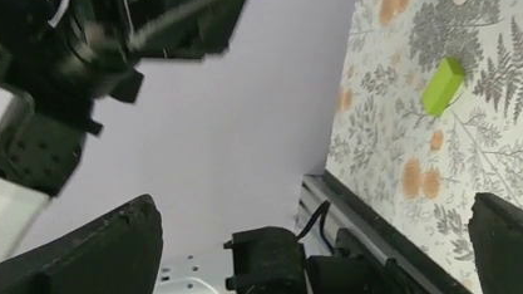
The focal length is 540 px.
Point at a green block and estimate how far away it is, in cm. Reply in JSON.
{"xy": [448, 77], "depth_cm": 46.6}
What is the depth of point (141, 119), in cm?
78.6
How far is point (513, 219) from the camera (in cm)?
11.9
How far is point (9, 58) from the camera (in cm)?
33.1
